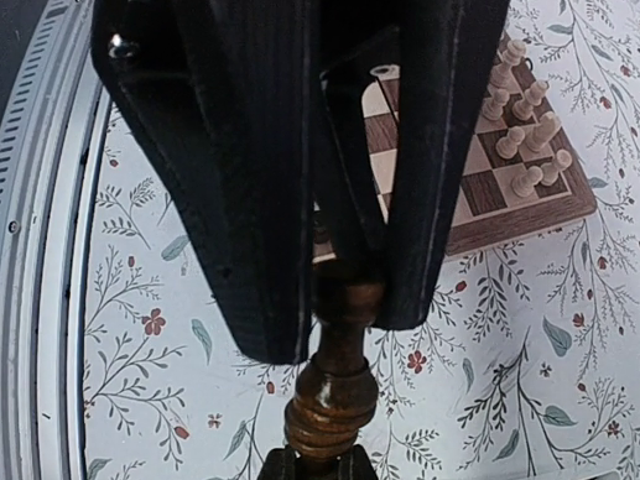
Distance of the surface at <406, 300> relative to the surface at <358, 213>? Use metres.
~0.023 metres
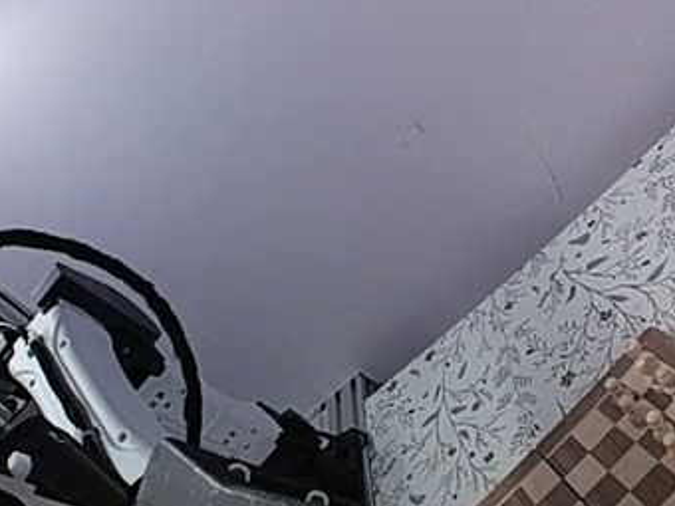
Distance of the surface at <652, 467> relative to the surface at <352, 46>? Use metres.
~0.567 metres
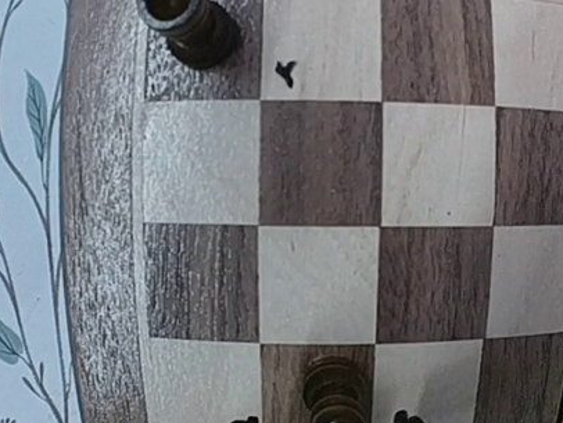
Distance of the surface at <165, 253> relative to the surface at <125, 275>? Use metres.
~0.013 metres
